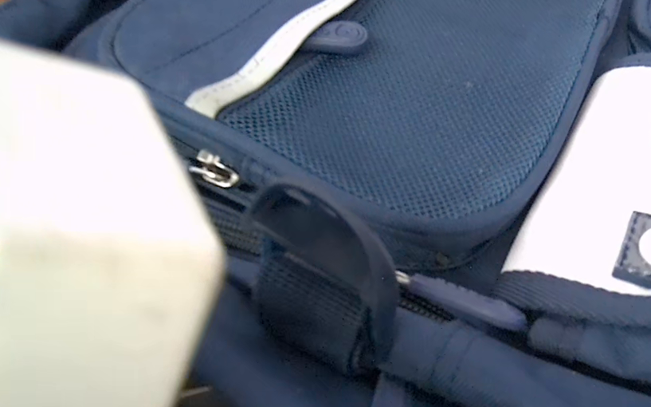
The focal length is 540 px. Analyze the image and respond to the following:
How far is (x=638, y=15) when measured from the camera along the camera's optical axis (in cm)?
21.6

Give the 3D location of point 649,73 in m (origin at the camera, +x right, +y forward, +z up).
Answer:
(0.121, 0.188, 0.046)

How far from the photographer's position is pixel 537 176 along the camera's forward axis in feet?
0.512

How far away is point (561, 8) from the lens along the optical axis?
20.8 centimetres

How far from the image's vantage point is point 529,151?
0.162m

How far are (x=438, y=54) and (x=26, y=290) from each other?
0.165 m

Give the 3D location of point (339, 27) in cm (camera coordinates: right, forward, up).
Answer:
(0.7, 19.9, 5.5)

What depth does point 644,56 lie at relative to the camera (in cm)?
19.6

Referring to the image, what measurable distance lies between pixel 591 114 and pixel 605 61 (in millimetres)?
40

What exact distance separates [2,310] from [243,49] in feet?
0.493

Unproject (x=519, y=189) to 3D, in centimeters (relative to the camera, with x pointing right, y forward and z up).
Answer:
(5.8, 15.3, 0.4)

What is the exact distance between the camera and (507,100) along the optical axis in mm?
176

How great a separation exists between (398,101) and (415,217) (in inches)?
1.80

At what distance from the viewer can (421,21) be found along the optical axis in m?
0.207

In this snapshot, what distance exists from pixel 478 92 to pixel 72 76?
5.43 inches

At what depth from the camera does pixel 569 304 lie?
0.127 meters

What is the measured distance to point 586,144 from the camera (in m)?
0.167

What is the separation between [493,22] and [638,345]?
129 millimetres
